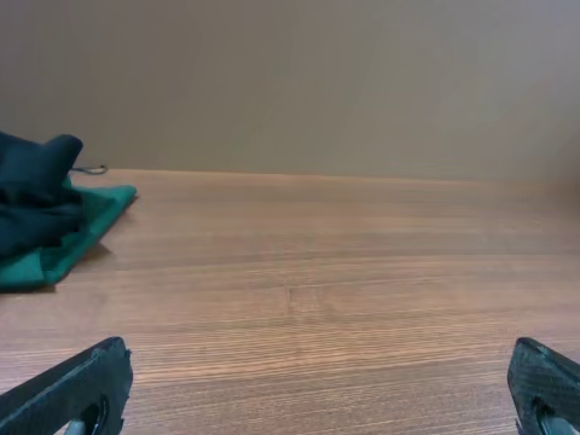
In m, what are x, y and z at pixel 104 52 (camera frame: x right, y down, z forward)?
(-0.233, -0.209, 0.515)

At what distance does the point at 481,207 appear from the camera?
59.3cm

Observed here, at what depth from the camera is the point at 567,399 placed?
69 mm

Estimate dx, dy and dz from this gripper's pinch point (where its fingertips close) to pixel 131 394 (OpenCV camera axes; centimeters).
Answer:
(-11.6, 8.8, 18.3)

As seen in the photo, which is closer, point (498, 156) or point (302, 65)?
point (302, 65)

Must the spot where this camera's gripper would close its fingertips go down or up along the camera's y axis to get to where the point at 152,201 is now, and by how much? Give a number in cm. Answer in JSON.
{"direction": "up", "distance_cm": 5.5}

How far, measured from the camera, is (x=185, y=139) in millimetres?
588

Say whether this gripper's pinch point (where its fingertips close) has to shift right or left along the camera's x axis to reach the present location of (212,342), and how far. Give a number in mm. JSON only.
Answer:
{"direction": "left", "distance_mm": 70}

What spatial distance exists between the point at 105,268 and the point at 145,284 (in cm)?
4.8

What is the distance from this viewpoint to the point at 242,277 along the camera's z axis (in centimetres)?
39.8

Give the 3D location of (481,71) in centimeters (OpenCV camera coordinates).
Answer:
(29.7, -22.6, 58.2)

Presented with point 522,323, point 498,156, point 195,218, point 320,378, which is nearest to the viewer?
point 320,378

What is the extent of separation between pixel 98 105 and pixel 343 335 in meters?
0.448

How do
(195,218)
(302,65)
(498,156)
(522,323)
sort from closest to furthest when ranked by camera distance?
1. (522,323)
2. (195,218)
3. (302,65)
4. (498,156)

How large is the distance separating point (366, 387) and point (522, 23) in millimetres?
566

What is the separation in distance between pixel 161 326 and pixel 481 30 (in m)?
0.573

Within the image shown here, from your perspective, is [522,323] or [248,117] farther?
[248,117]

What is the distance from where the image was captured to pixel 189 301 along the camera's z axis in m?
0.361

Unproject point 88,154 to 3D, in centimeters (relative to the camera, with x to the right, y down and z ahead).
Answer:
(-28.5, -9.1, 58.3)

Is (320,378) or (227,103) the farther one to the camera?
(227,103)

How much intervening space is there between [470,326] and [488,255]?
0.148 m

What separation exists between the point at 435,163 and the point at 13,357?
0.610m

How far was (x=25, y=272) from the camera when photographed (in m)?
0.355

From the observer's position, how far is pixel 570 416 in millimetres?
69

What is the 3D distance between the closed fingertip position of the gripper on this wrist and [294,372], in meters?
0.223

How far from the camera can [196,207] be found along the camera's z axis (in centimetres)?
51.3

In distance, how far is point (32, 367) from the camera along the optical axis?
29.1 centimetres
